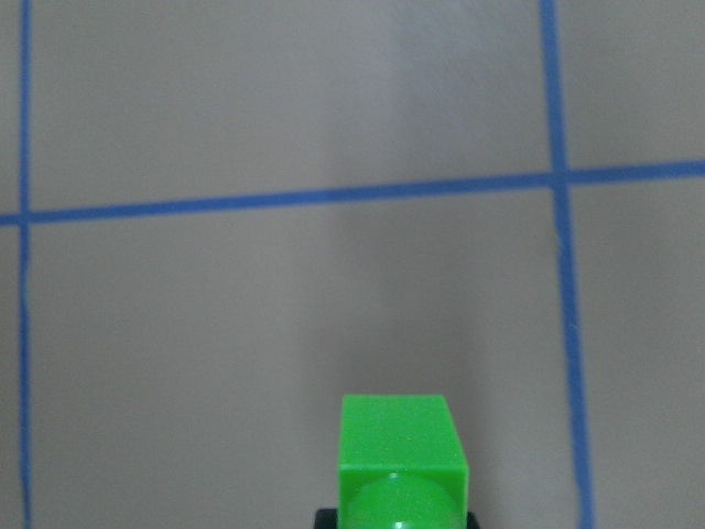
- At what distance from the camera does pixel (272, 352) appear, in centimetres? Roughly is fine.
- 35 cm
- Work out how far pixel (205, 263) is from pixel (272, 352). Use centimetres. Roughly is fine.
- 8 cm
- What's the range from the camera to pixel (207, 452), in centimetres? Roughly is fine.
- 36 cm
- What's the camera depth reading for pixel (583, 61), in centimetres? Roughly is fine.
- 32 cm
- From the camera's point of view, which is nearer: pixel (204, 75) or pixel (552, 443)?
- pixel (552, 443)
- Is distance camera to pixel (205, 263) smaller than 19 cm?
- no
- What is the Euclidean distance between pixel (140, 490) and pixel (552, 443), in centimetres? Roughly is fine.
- 29 cm
